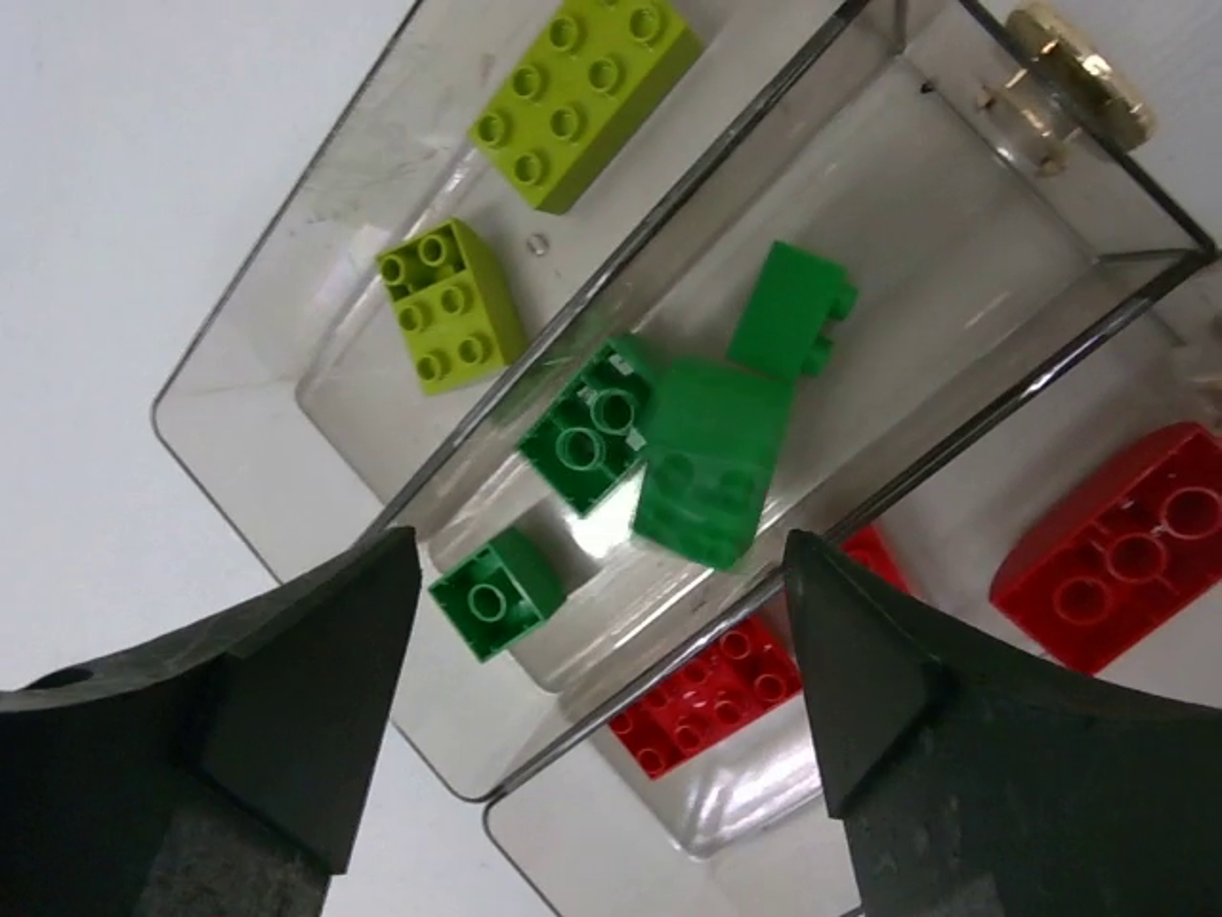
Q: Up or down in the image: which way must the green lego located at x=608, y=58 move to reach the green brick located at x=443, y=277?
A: down
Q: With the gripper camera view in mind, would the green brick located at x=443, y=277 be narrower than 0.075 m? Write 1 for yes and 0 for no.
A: 1
